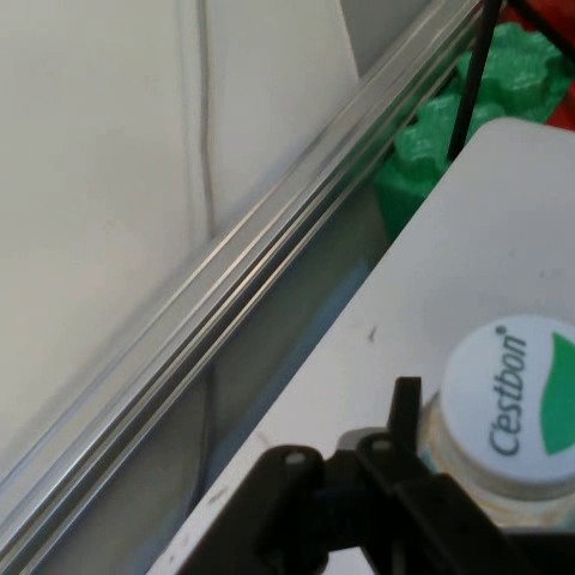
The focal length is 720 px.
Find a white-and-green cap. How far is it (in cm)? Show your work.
Pixel: (532, 394)
Opposite edges: (499, 320), (567, 491)
Size in pixels = √((567 - 499)² + (491 - 320)²) = 184 px
Physical size ≈ 3.9 cm
Distance from the camera = focal length × physical size / size in pixels = 720 × 3.9 / 184 = 15.3 cm
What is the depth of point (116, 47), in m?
0.611
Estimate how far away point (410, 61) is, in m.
0.899
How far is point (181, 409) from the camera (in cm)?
85.4
